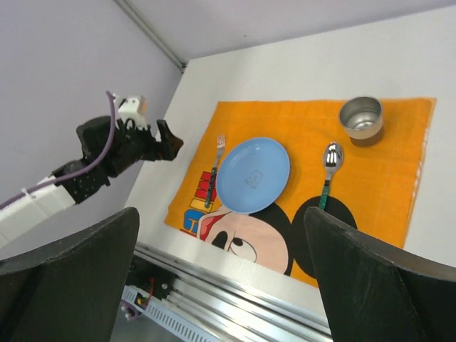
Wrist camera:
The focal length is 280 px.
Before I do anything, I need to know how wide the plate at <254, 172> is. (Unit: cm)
About 19.8 centimetres
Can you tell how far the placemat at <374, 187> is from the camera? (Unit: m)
About 0.532 metres
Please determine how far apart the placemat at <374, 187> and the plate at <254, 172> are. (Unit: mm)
About 273 millimetres
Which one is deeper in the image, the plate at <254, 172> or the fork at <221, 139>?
The fork
